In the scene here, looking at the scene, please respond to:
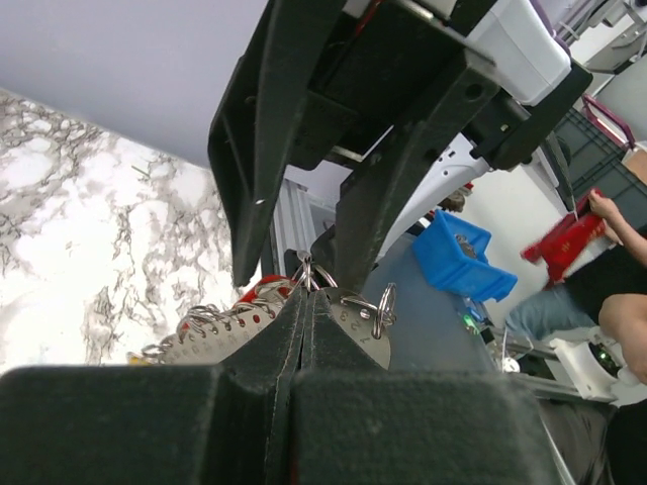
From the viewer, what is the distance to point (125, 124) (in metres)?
0.671

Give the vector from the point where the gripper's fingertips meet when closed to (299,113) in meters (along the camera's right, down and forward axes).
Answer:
(-0.004, -0.071, 0.005)

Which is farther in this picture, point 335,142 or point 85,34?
point 85,34

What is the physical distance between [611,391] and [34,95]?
1335mm

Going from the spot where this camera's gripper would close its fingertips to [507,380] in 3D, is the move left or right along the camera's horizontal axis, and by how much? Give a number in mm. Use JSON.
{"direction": "right", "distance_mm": 21}

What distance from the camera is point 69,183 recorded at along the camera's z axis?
0.521m

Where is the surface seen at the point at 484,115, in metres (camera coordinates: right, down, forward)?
(0.180, -0.149, 0.446)

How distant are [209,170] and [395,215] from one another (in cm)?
59.7

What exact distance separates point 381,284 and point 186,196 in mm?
398

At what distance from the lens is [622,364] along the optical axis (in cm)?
92.0

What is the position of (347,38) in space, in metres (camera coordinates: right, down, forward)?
(0.009, -0.085, 0.161)

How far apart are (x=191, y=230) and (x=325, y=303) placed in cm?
51.3

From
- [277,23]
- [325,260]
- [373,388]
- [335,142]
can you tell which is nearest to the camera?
[373,388]

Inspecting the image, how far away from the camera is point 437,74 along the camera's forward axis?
17.0 centimetres

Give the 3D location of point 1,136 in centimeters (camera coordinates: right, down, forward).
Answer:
(-42.1, -14.3, 50.7)

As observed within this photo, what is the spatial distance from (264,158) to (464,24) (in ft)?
0.381

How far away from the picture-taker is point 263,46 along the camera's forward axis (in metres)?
0.154

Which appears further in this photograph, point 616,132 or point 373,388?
point 616,132

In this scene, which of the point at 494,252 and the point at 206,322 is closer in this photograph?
the point at 206,322

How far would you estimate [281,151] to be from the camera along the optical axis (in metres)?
0.156

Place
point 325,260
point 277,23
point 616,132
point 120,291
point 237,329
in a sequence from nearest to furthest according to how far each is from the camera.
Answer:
1. point 277,23
2. point 237,329
3. point 120,291
4. point 325,260
5. point 616,132

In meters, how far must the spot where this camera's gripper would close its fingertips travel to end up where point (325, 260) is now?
0.391

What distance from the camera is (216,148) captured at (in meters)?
0.193

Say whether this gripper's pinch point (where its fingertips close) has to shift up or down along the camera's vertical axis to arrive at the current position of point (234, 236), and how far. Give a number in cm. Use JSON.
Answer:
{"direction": "up", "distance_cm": 2.3}

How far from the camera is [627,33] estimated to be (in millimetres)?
724

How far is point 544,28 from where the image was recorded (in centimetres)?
32.9

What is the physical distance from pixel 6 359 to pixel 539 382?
0.910m
